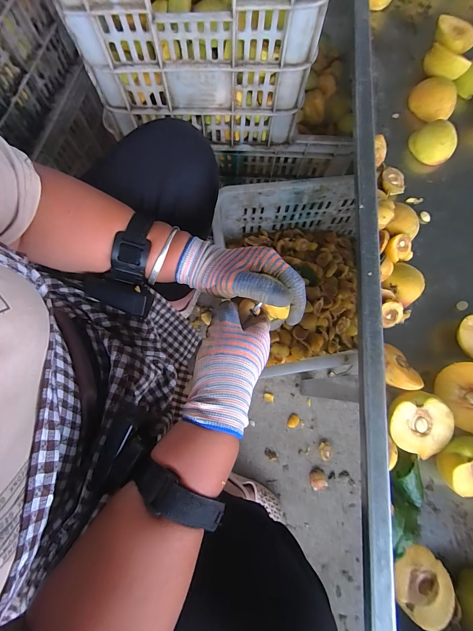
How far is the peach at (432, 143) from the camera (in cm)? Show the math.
Edge pixels: (407, 143), (457, 143)
Physical span ≈ 7.2 cm
Span in the image = 457 - 407 = 50 px
Focal length ≈ 290 px
Distance from the camera = focal length · physical span / span in the image = 290 · 7.2 / 50 = 41.8 cm
